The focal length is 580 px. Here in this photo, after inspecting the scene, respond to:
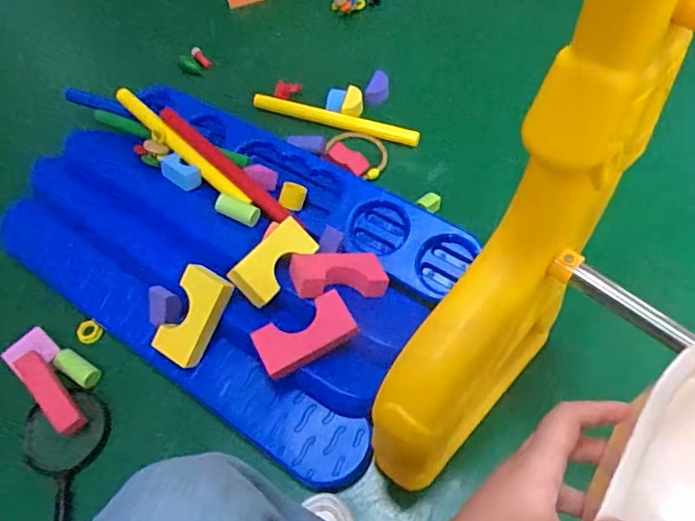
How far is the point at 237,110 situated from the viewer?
1.176 m

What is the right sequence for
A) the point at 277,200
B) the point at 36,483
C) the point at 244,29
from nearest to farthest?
the point at 36,483, the point at 277,200, the point at 244,29

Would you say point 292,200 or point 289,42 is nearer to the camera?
point 292,200

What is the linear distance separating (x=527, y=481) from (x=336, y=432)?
0.584 m

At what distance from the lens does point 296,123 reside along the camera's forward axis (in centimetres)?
118.3

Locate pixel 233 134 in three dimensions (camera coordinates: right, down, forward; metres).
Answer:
(-0.219, -0.243, 1.112)

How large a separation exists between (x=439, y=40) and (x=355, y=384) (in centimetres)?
93.6

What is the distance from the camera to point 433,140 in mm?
1180

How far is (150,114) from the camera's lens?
1093mm

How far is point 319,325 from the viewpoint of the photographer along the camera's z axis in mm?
856

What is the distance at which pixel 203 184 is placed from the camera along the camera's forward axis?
1.073 metres

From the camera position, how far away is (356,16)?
1.442 meters

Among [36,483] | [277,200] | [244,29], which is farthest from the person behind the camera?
[244,29]

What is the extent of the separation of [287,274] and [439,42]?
794mm

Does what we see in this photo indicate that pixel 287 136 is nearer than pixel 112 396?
No

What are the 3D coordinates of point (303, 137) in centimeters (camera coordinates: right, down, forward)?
(-8.8, -24.5, 115.5)

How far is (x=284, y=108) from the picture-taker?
1211 mm

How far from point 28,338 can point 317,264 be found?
0.461 meters

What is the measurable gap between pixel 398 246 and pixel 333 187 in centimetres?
17.8

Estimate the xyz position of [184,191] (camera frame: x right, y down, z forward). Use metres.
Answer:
(-0.298, -0.125, 1.057)

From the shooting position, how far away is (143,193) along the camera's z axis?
1055mm

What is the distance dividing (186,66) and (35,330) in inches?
27.56

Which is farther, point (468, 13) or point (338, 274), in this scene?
point (468, 13)
